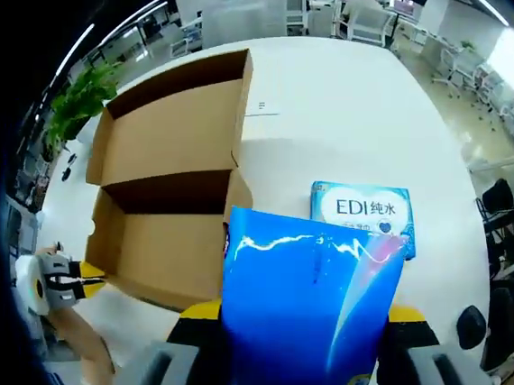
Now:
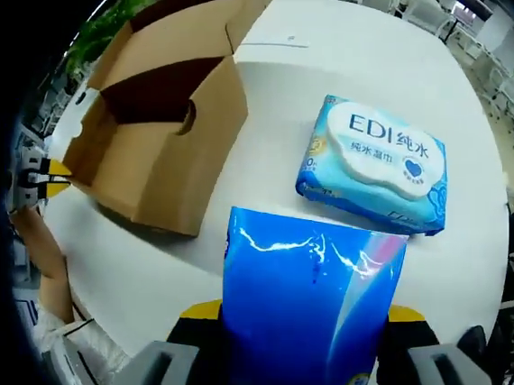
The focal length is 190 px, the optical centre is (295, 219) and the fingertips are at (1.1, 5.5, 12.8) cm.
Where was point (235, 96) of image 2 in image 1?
[246, 198]
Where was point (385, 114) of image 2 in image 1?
[360, 187]
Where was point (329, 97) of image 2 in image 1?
[317, 184]
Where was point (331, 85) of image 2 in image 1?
[312, 157]
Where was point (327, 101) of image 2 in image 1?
[316, 188]
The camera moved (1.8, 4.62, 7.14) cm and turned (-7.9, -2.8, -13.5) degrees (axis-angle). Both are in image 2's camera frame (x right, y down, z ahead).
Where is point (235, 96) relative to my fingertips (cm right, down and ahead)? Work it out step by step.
Match in image 1: (246, 198)
Lens distortion: too large to triangulate
Depth ≈ 14.7 cm
Right of the camera ≈ -5.8 cm
Down from the camera ≈ -11.8 cm
From the fingertips = (right, down, depth) - fingertips = (-5.8, -11.8, 14.7) - (1.1, 5.5, 12.8) = (-6.9, -17.3, 1.9) cm
Between the fingers? no
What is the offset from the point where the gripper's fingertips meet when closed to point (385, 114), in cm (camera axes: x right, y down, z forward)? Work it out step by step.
Match in image 1: (360, 187)
Lens distortion: too large to triangulate
Depth ≈ 13.3 cm
Right of the camera ≈ 7.8 cm
Down from the camera ≈ -9.1 cm
From the fingertips = (right, down, depth) - fingertips = (7.8, -9.1, 13.3) - (1.1, 5.5, 12.8) = (6.7, -14.6, 0.5) cm
Between the fingers? no
